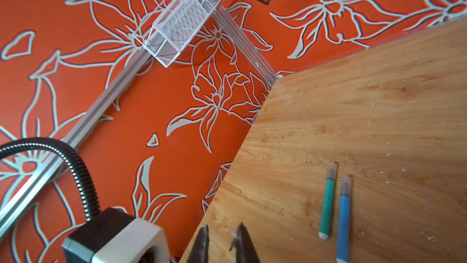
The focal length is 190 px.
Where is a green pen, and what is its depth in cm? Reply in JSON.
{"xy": [332, 166], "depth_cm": 37.1}
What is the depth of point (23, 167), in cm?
43.7
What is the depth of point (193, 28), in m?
0.493
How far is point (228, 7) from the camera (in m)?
0.674
